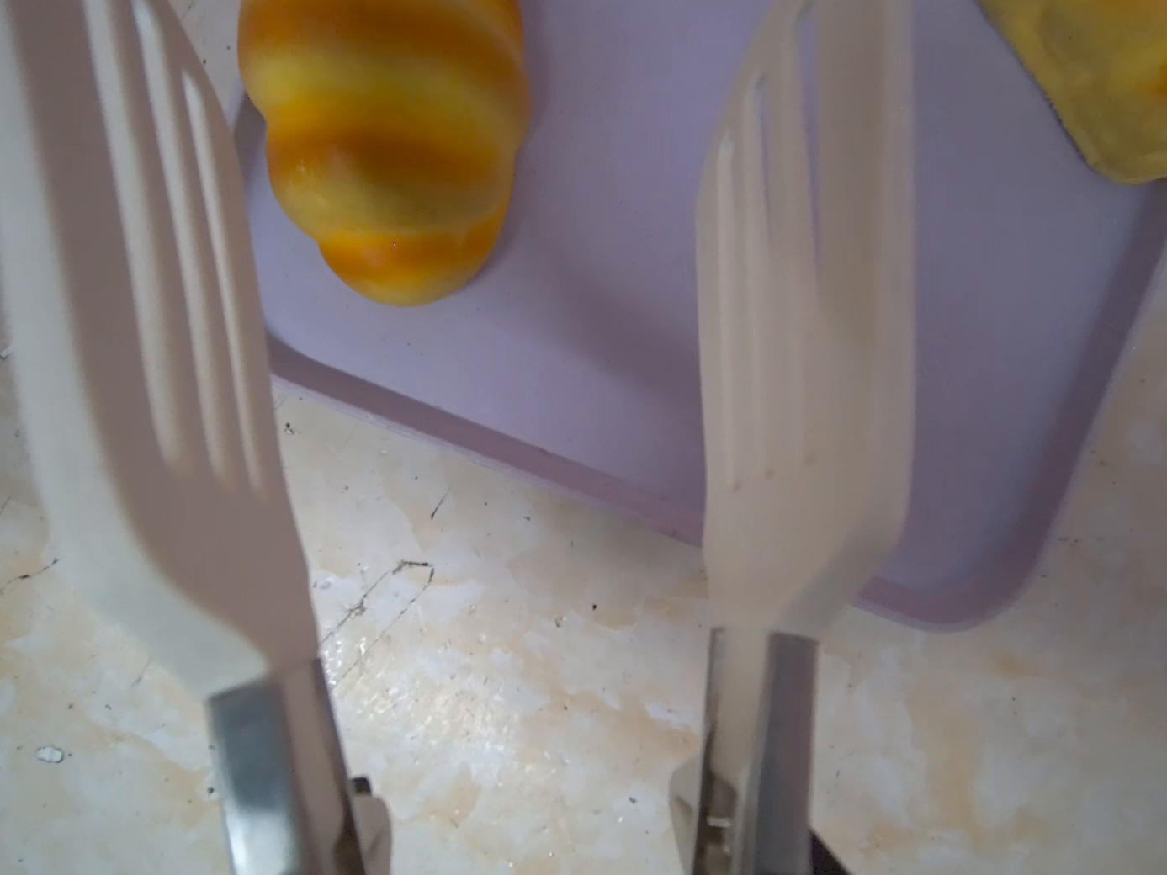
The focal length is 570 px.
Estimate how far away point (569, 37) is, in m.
0.164
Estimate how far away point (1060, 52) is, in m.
0.164
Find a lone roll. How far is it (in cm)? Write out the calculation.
Location: (384, 154)
Edge pixels: (267, 151), (518, 151)
Size in pixels = 518 − 267 = 251 px
Physical size ≈ 6.1 cm
Distance = focal length × physical size / size in pixels = 570 × 6.1 / 251 = 13.9 cm
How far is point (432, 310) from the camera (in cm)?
16.8
